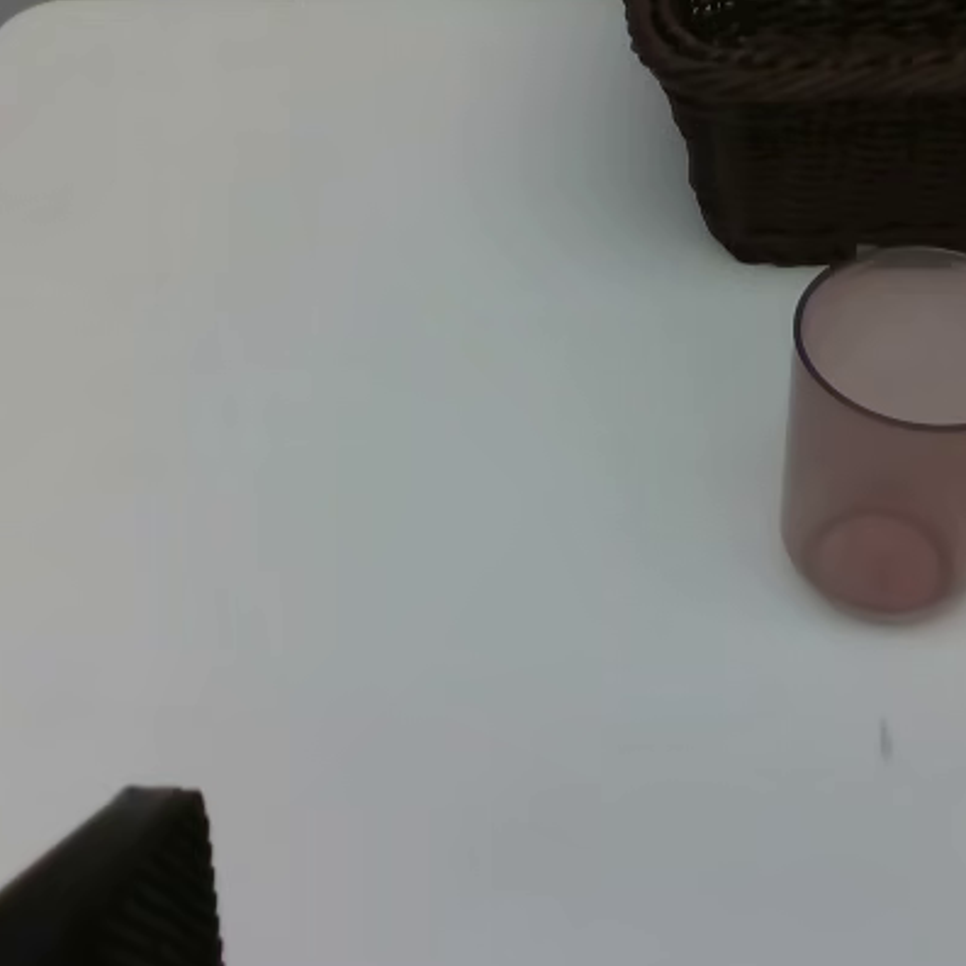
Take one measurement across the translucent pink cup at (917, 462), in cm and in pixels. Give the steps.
Real span ≈ 10.6 cm
Edge pixels: (906, 619), (934, 252)
Apparent span = √((934 − 906)² + (619 − 252)²) = 368 px
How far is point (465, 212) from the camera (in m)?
0.555
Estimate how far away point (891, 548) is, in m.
0.405
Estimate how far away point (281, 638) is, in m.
0.435
